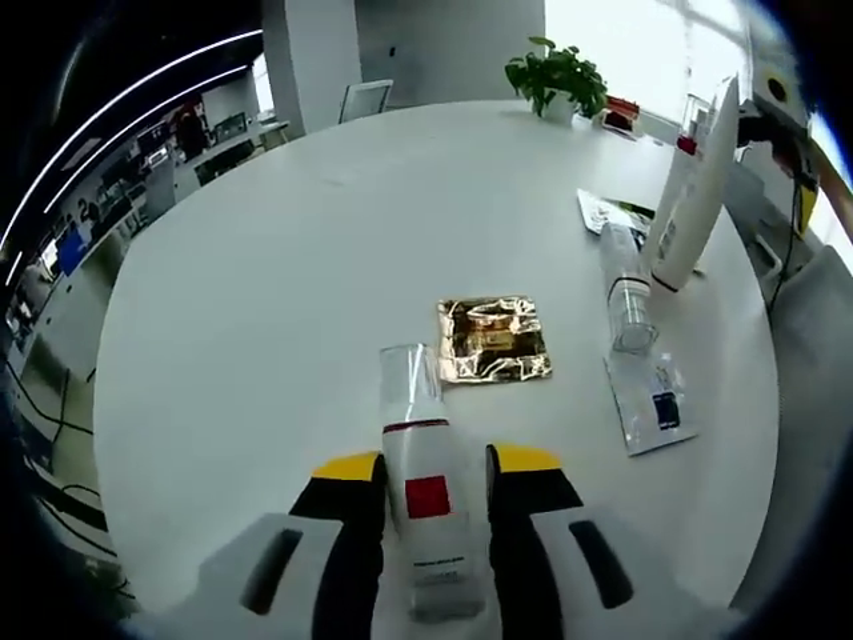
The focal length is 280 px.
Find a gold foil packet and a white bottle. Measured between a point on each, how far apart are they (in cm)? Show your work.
Gold foil packet: pixel (493, 343), depth ≈ 16.1 cm
White bottle: pixel (419, 447), depth ≈ 9.6 cm
Gap across the image ≈ 5.2 cm
Depth gap = 16.1 − 9.6 = 6.5 cm
Total distance = √(gap across the image² + depth gap²) = √(5.2² + 6.5²) = 8.3 cm
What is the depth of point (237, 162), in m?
2.069
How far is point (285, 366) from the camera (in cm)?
15.6
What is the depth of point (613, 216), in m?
0.257
